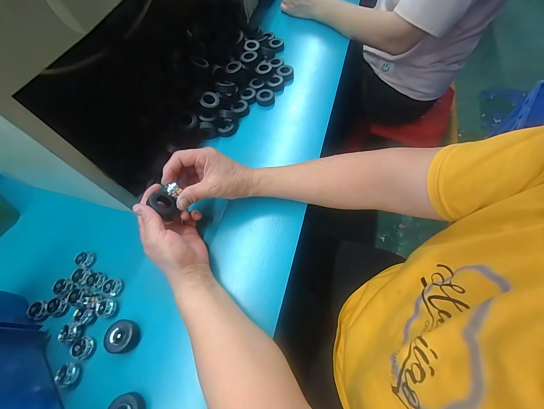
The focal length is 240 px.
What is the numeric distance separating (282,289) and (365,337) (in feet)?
0.402

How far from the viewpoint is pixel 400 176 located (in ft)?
1.046

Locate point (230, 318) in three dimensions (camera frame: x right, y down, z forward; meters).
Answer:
(-0.047, 0.130, 0.279)

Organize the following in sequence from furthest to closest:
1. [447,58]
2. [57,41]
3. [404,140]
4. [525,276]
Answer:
[404,140], [447,58], [57,41], [525,276]

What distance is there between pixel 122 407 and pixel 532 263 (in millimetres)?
406

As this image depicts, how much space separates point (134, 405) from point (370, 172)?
1.307 feet

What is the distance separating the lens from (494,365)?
0.521 ft

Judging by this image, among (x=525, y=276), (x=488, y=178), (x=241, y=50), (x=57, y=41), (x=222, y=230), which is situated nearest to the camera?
(x=525, y=276)

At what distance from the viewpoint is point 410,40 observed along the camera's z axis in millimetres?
517

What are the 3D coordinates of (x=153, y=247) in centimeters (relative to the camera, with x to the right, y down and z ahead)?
(-14.0, 5.1, 28.6)

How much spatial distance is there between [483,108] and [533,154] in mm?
1901

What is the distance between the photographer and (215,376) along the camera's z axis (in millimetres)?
235

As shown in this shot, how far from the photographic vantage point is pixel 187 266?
0.954ft

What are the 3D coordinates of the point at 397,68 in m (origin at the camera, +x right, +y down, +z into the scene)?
(0.343, -0.369, 0.663)

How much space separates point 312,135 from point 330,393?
18.44 inches

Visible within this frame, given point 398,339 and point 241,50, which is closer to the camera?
point 398,339

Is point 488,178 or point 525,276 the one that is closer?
point 525,276

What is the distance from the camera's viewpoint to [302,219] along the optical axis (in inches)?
14.68

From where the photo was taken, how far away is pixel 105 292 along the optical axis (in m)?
0.339

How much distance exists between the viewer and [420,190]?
1.038ft

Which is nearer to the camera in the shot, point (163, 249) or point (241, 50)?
point (163, 249)

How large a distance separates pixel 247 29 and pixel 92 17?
413 millimetres

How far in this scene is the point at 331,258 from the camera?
1.887 ft
